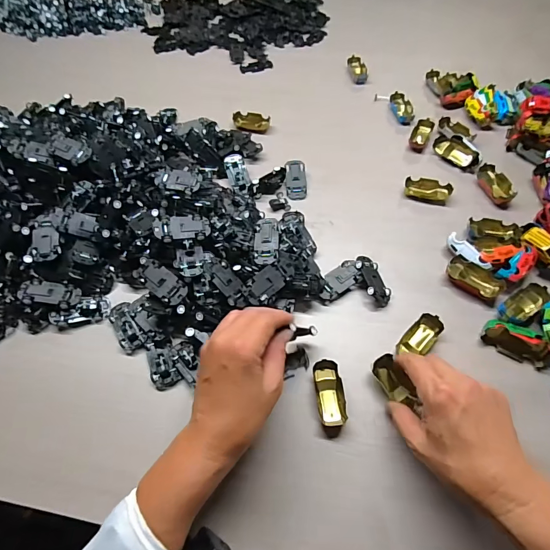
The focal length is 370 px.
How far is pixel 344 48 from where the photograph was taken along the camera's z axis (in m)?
0.750

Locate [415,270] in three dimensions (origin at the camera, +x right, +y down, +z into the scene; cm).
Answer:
(18.0, -0.6, 47.0)

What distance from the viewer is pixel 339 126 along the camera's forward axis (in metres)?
0.627

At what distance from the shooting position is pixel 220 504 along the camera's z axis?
1.085 feet

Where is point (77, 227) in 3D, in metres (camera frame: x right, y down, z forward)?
(-0.250, -0.061, 0.464)

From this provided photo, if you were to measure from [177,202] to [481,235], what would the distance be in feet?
1.326

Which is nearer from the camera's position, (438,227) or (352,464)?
(352,464)

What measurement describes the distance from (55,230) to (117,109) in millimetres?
272

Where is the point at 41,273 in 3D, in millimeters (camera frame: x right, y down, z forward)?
(-284, -2, 446)

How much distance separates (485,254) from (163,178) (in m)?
0.423

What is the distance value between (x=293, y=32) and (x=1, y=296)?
736 mm

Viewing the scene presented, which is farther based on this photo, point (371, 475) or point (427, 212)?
point (427, 212)

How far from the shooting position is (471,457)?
27.7cm

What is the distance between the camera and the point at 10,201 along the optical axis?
0.469 metres

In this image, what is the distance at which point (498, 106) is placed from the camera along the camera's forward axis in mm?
599

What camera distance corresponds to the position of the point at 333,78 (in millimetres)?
702

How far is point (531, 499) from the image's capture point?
26.3 cm

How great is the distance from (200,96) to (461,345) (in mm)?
603

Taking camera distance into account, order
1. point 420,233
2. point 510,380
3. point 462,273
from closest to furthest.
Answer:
point 510,380 → point 462,273 → point 420,233

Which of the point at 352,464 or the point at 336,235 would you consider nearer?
the point at 352,464

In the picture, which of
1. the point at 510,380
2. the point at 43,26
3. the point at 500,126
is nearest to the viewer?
the point at 510,380

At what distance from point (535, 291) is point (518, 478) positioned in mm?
243

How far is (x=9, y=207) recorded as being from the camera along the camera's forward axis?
46.7 cm
